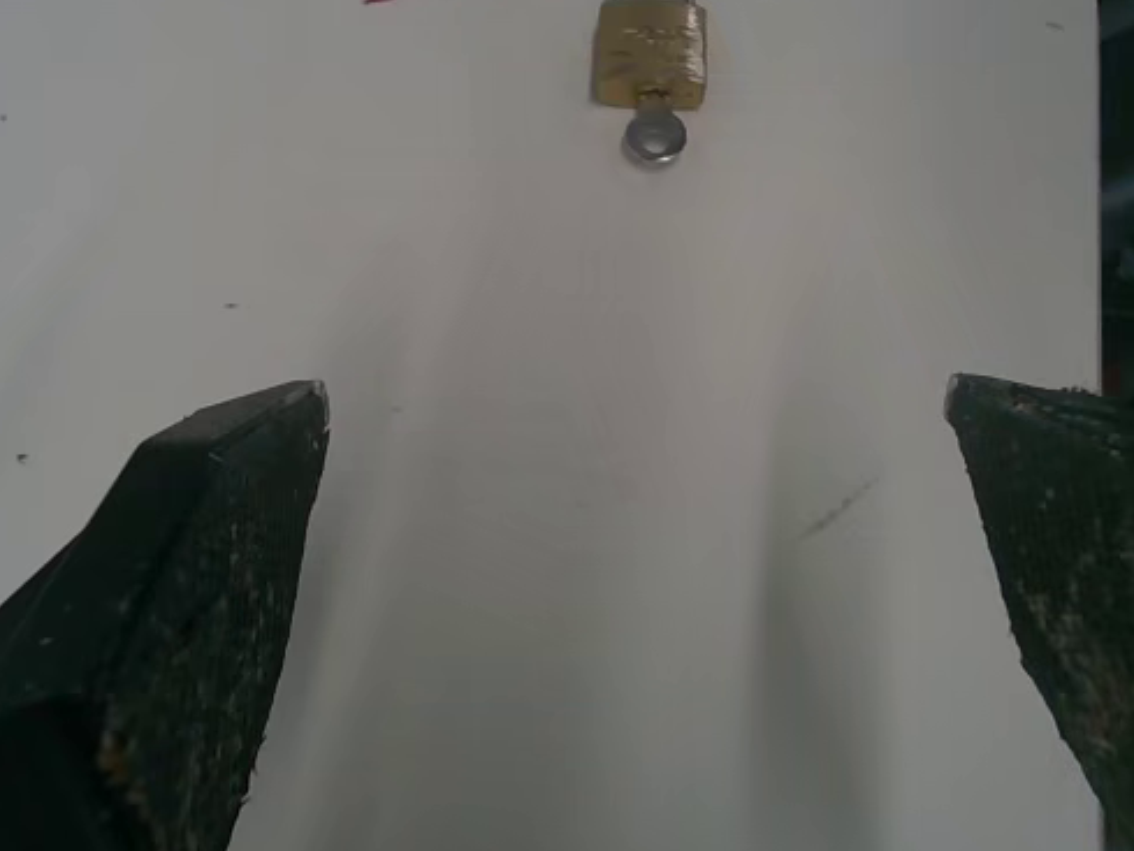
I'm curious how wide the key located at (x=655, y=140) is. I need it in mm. Somewhere near 12 millimeters.
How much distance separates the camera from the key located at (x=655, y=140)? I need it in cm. Its depth is about 18 centimeters.
